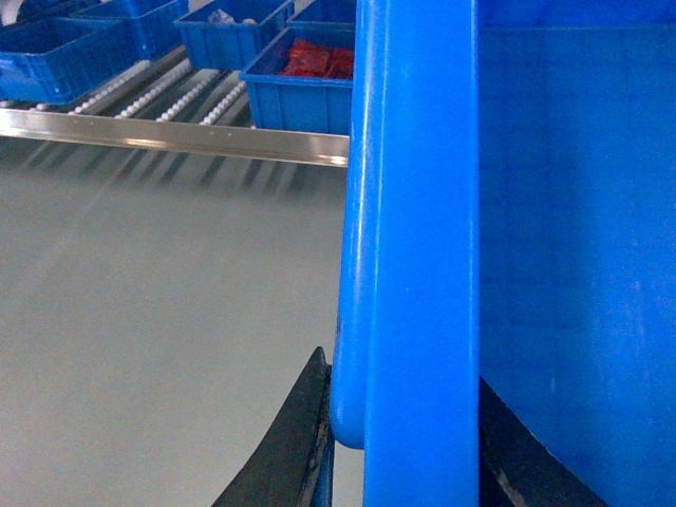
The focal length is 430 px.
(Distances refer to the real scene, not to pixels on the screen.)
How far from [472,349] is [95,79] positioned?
5.888 feet

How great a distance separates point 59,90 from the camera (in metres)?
1.356

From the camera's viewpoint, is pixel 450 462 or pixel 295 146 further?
pixel 295 146

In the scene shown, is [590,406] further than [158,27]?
No

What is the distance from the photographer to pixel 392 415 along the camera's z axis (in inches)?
2.50

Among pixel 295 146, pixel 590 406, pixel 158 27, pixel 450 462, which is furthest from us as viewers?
pixel 158 27

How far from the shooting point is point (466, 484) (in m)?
0.060

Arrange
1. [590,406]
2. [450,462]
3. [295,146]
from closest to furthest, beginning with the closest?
[450,462] → [590,406] → [295,146]

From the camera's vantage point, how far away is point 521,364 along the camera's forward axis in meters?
0.207

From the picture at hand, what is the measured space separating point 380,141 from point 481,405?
0.046m

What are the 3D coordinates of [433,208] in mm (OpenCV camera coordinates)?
(13, -8, 66)

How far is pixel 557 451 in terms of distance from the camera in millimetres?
197

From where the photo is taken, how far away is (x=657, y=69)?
0.244 meters

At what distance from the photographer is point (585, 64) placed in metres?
0.249

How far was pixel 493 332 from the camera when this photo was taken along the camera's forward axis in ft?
0.698

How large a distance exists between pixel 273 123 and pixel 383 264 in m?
1.236

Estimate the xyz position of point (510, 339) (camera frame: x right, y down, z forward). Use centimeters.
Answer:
(8.0, 3.8, 21.0)

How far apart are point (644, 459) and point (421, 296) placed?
198 mm

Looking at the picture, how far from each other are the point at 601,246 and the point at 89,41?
5.672ft

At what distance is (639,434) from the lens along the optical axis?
0.198 m

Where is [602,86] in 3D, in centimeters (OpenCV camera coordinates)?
(14.7, -10.3, 24.5)

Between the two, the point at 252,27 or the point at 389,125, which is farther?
the point at 252,27

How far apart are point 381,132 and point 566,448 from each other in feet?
0.635
